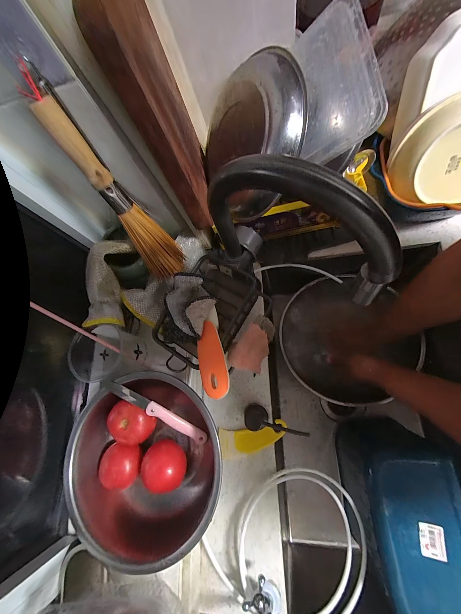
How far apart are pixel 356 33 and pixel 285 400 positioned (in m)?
0.694

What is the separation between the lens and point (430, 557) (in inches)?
12.65

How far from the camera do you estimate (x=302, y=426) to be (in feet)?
1.868

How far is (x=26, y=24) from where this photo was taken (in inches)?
7.54

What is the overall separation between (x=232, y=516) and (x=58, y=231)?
1.897 feet

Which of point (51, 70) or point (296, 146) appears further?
point (296, 146)

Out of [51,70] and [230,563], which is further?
[230,563]

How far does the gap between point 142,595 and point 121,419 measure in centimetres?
20.4

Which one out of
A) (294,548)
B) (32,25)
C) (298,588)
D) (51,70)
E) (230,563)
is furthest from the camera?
(294,548)

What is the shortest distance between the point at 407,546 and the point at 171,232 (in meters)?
0.648

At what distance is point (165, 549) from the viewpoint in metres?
0.306

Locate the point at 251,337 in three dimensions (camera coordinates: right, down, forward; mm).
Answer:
(30, 44, 322)

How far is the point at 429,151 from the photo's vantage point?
352 mm

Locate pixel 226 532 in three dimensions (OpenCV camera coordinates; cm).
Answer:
(-0.7, 38.7, 38.2)

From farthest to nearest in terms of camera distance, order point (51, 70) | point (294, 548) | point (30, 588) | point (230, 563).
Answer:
1. point (294, 548)
2. point (230, 563)
3. point (30, 588)
4. point (51, 70)

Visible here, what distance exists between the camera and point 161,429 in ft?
1.353

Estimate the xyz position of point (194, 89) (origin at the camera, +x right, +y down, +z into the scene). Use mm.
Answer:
(-81, -496, 509)

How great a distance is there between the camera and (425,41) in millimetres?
350

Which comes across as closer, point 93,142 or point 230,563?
point 93,142

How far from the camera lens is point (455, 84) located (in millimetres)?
339

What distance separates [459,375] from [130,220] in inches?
28.36

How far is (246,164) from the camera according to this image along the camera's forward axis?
0.164m

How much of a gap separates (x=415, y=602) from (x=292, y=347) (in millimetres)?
423
